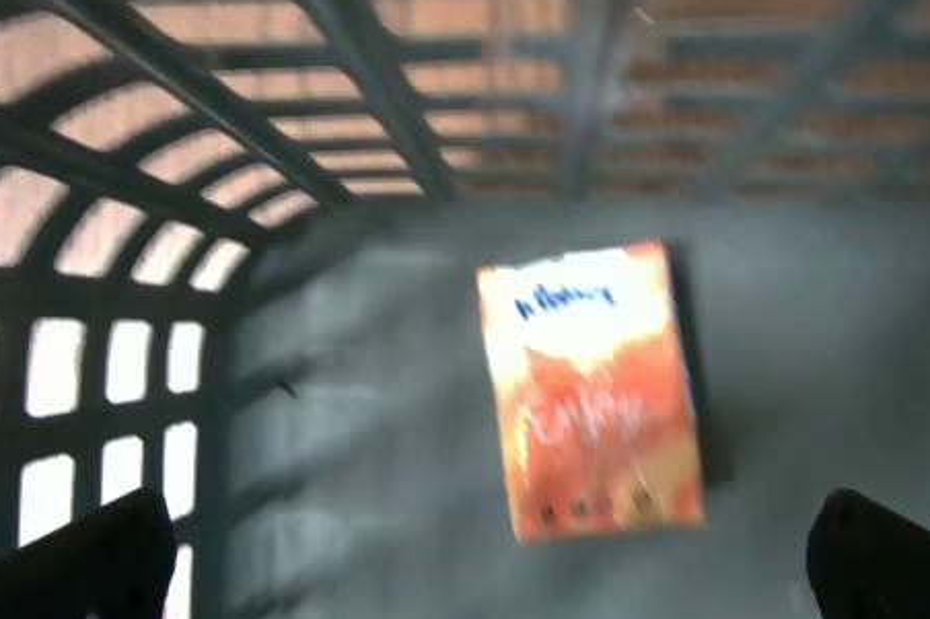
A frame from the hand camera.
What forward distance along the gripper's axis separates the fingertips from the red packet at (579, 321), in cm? 8.5 centimetres
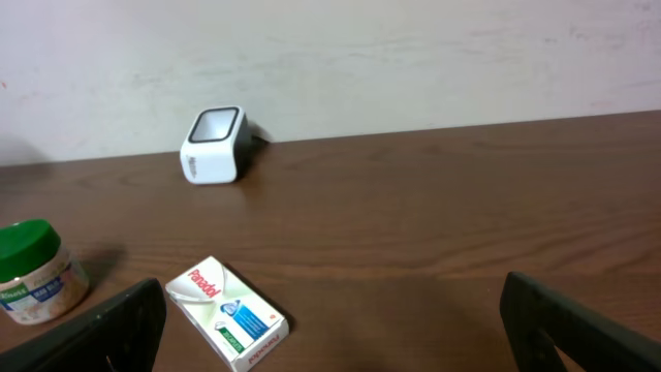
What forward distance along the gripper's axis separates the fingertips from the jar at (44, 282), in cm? 16.6 centimetres
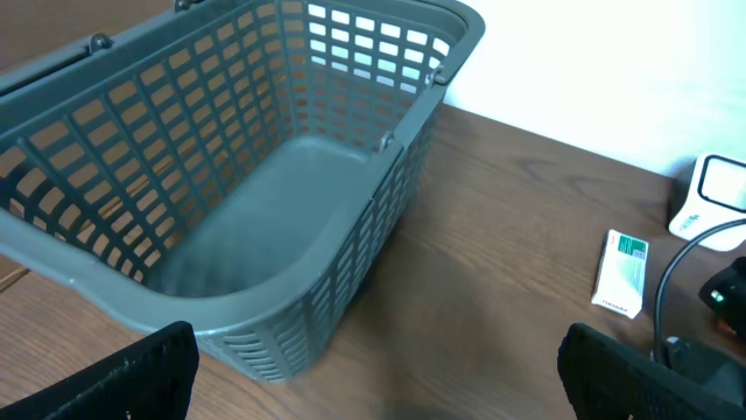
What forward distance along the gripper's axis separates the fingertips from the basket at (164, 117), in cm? 33.3 centimetres
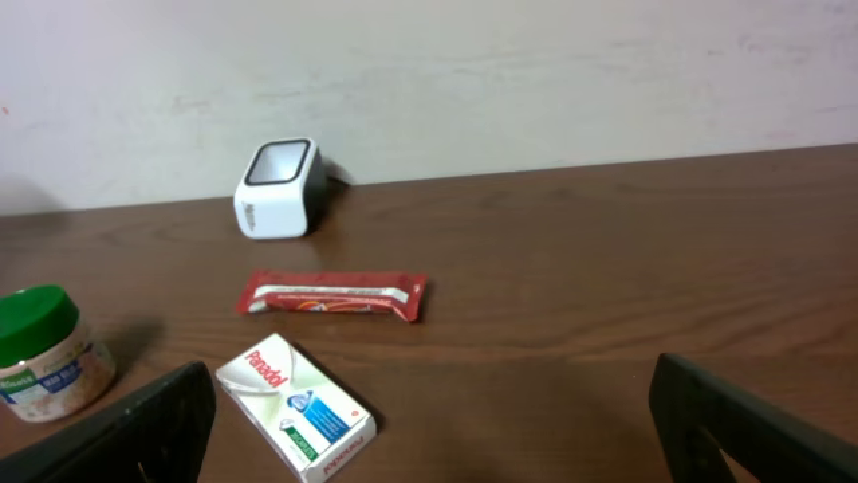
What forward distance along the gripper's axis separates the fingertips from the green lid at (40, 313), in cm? 17.7 centimetres
